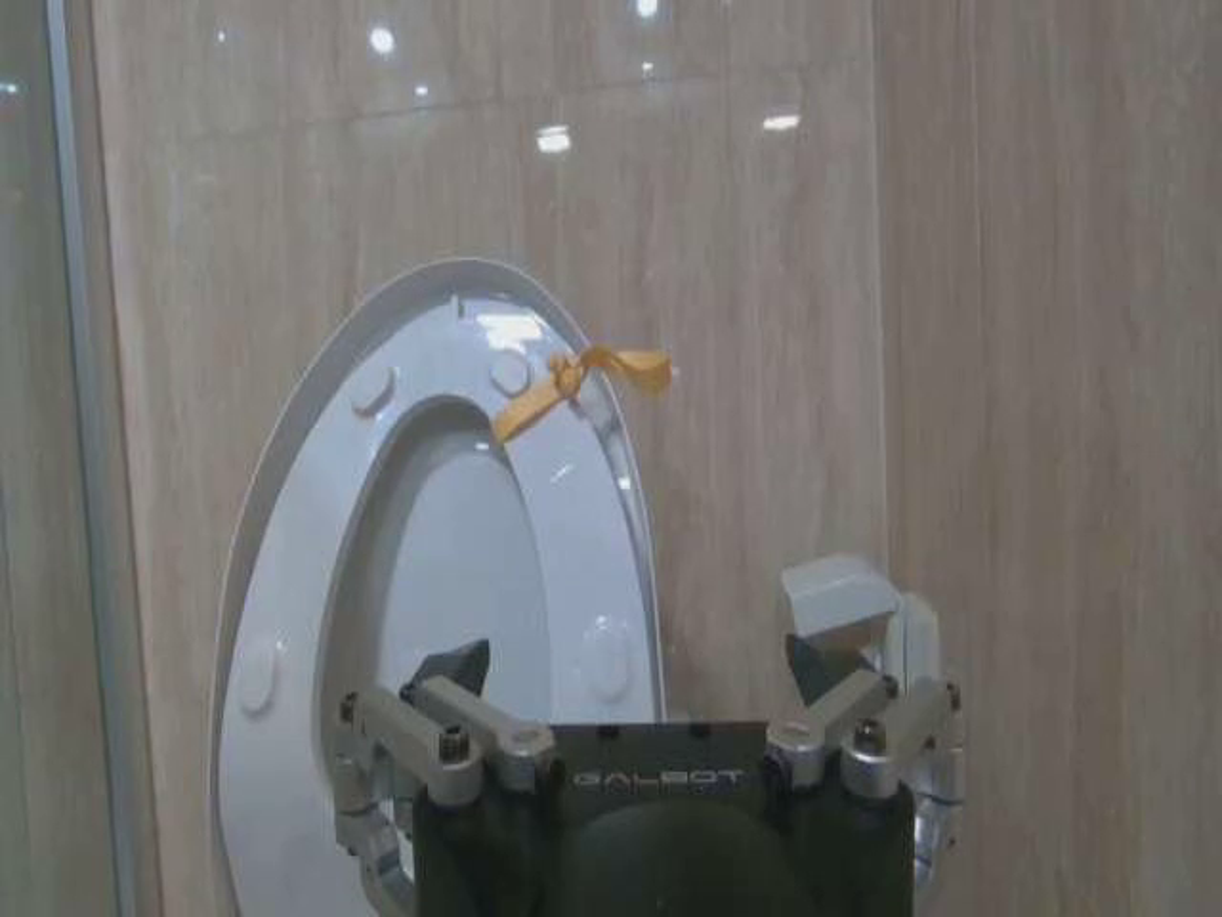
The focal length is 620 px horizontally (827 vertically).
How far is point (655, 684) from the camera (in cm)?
46.6
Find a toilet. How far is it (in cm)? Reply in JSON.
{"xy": [401, 539], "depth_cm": 56.7}
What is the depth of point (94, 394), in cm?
84.7
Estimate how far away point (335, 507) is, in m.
0.537
